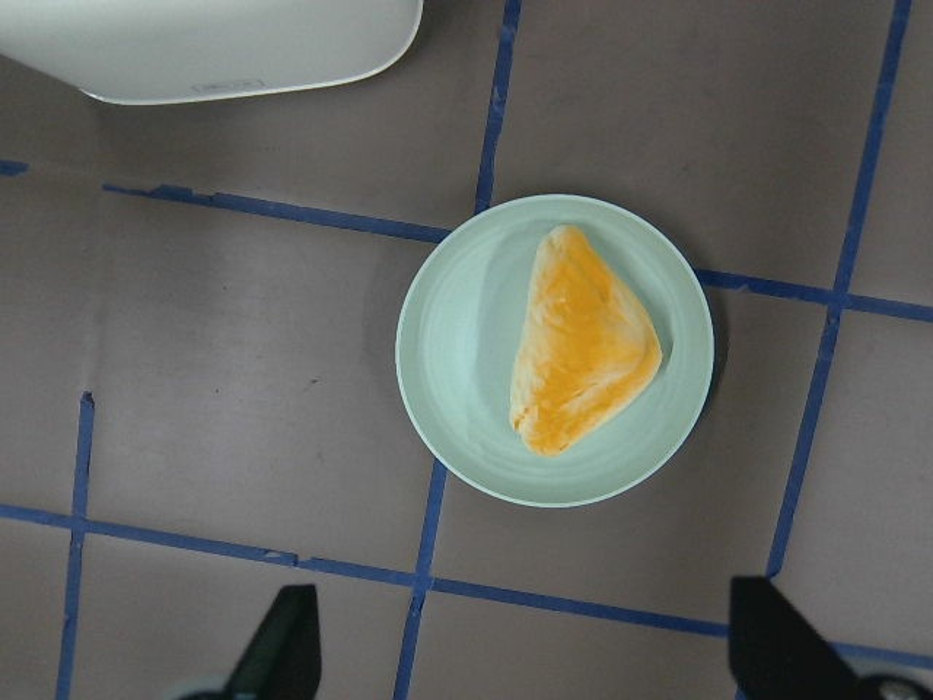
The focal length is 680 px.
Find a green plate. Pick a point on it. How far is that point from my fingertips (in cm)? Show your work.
Where the fingertips would meet: at (519, 594), depth ≈ 16.0 cm
Green plate: at (461, 320), depth ≈ 44.3 cm
Forward = object depth - fingertip depth = 44.3 - 16.0 = 28.3 cm
Right of the fingertips ≈ -1.7 cm
Down from the fingertips ≈ -7.7 cm
Total distance = sqrt(forward^2 + right^2 + down^2) = sqrt(28.3^2 + (-1.7)^2 + (-7.7)^2) = 29.4 cm
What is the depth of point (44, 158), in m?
0.445
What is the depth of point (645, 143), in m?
0.431
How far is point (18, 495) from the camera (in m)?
0.477
